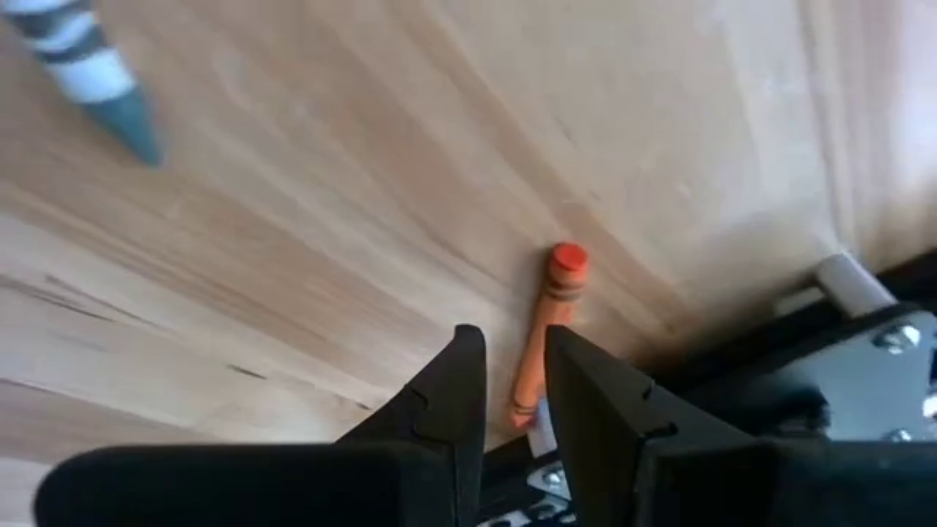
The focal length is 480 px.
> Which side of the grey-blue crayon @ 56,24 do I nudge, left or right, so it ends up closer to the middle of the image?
Left.
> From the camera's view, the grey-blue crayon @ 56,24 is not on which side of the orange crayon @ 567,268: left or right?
Right.
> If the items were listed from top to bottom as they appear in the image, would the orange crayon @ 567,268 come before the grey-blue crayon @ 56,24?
No.
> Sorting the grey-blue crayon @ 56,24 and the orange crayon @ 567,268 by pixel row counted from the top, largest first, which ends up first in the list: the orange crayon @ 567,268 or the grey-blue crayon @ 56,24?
The orange crayon.
